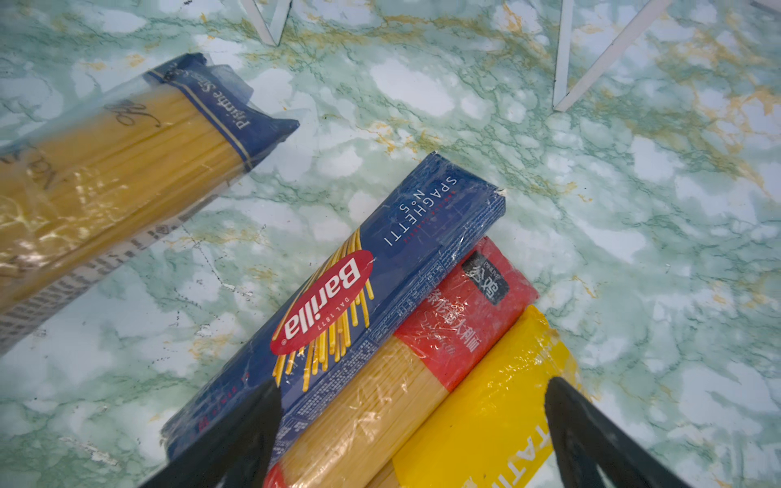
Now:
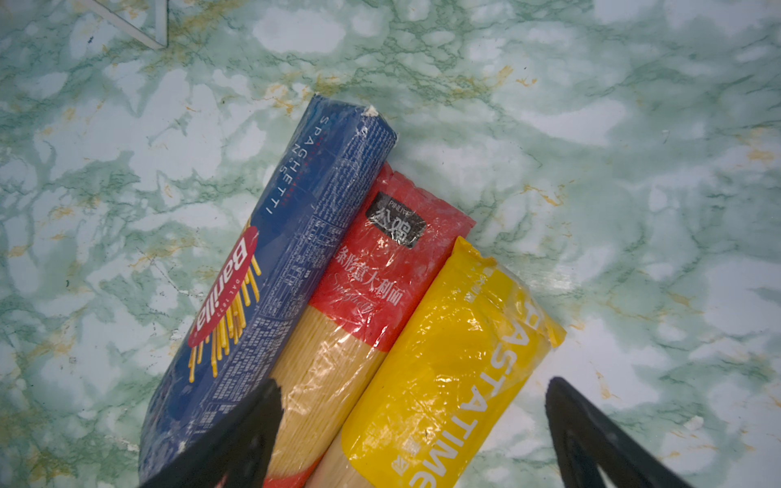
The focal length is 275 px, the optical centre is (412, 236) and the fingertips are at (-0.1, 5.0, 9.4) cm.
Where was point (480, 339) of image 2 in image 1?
[540, 396]
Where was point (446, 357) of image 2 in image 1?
[510, 407]
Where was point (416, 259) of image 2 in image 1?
[496, 315]
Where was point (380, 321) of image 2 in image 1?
[456, 363]
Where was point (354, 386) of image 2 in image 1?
[418, 420]
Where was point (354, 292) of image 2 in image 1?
[441, 333]
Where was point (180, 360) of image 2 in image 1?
[258, 366]
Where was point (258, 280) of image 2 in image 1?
[369, 304]
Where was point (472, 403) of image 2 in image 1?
[525, 452]
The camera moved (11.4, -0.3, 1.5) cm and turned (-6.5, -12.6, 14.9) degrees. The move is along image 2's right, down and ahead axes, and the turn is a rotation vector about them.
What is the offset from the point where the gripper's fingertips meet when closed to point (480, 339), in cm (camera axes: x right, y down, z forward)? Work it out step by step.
Same point in image 1: (540, 396)
Lens distortion: small
Without the rotation = (540, 396) rotated by (6.5, 12.6, -14.9) degrees = (652, 329)
Shift in x = 652 - 480 = 172 px
Pixels from centre = 652 - 412 = 240 px
Depth = (focal length × move right - pixels from centre × move ahead) / shift = (275 × 11.4 - 240 × 1.5) / 172 = (3135 - 360) / 172 = 2775 / 172 = 16.1 cm
Right of the camera ≈ 4.0 cm
Down from the camera ≈ 5.7 cm
From the fingertips = (right, down, depth) - fingertips = (4.0, 5.7, 16.1) - (-0.1, 5.0, 9.4) = (4.1, 0.7, 6.7) cm
If I closed now, would that point be between the fingertips? no
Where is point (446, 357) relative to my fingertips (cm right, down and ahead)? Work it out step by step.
Same point in image 1: (510, 407)
Lens distortion: small
Without the rotation = (510, 407) rotated by (6.5, 12.6, -14.9) degrees = (618, 345)
Shift in x = 618 - 446 = 172 px
Pixels from centre = 618 - 412 = 206 px
Depth = (focal length × move right - pixels from centre × move ahead) / shift = (275 × 11.4 - 206 × 1.5) / 172 = (3135 - 309) / 172 = 2826 / 172 = 16.4 cm
Right of the camera ≈ 2.0 cm
Down from the camera ≈ 6.8 cm
From the fingertips = (right, down, depth) - fingertips = (2.0, 6.8, 16.4) - (-0.1, 5.0, 9.4) = (2.1, 1.8, 7.0) cm
If I closed now, would that point be between the fingertips? no
